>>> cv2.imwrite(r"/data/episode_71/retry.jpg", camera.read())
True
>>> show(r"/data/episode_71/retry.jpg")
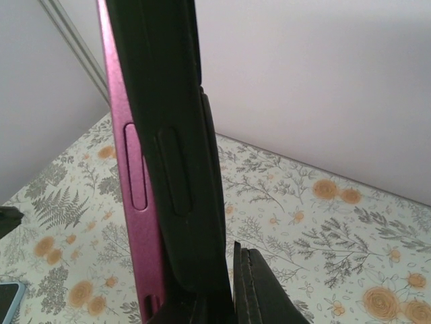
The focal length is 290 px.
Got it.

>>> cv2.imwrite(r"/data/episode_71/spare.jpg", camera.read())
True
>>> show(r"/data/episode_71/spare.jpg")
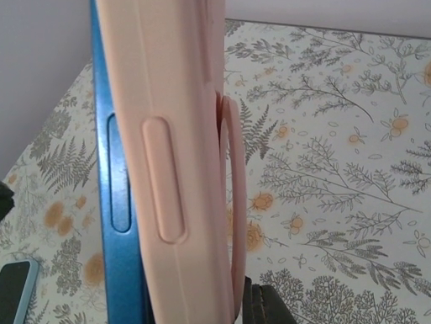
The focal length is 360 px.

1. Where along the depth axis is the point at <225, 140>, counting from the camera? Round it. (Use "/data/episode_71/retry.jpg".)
0.61 m.
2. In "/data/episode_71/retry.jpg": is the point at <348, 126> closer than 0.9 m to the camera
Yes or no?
Yes.
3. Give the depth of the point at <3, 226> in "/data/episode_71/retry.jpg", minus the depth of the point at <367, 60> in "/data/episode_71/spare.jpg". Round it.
-0.27 m.
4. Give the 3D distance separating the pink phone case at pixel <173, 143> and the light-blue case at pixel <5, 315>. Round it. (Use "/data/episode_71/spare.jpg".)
0.54 m.
